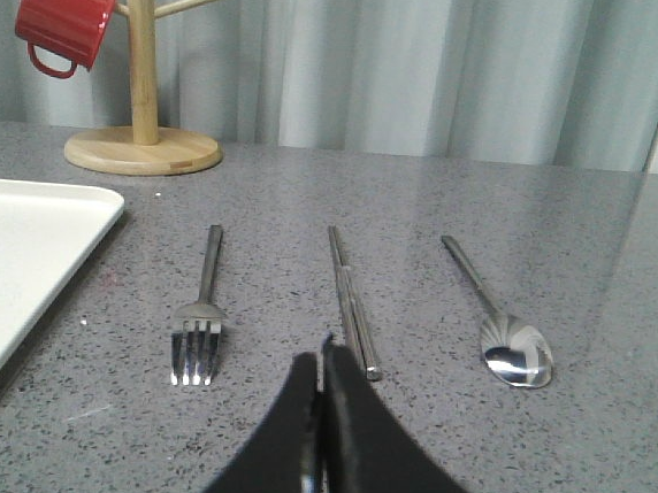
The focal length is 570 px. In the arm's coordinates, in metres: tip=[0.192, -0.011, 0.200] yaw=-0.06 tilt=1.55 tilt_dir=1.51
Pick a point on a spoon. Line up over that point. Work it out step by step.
Spoon: at (515, 351)
Going straight down, the gripper lands: below the picture
Offset right in the picture ≈ 0.104 m
Offset up in the picture ≈ 0.157 m
Picture right, in the arm's axes = (cos(yaw), sin(yaw)) = (cos(-0.06), sin(-0.06)) = (0.998, -0.060)
Picture up, in the arm's axes = (-sin(yaw), cos(yaw)) = (0.060, 0.998)
Move = offset right × picture right + offset up × picture up = 0.104 × (0.998, -0.060) + 0.157 × (0.060, 0.998) = (0.113, 0.150) m
Target = tip + move = (0.192, -0.011) + (0.113, 0.150) = (0.305, 0.139) m
Length of the move = √(0.113² + 0.150²) = 0.188 m
Lined up before moving (within 0.02 m)? 0.188 ≥ 0.02, so no
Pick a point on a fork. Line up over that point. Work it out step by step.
Fork: at (196, 337)
Going straight down, the gripper lands: below the picture
Offset right in the picture ≈ -0.059 m
Offset up in the picture ≈ 0.142 m
Picture right, in the arm's axes = (cos(yaw), sin(yaw)) = (cos(-0.06), sin(-0.06)) = (0.998, -0.060)
Picture up, in the arm's axes = (-sin(yaw), cos(yaw)) = (0.060, 0.998)
Move = offset right × picture right + offset up × picture up = -0.059 × (0.998, -0.060) + 0.142 × (0.060, 0.998) = (-0.050, 0.145) m
Target = tip + move = (0.192, -0.011) + (-0.050, 0.145) = (0.142, 0.134) m
Length of the move = √((-0.050)² + 0.145²) = 0.153 m
Lined up before moving (within 0.02 m)? 0.153 ≥ 0.02, so no
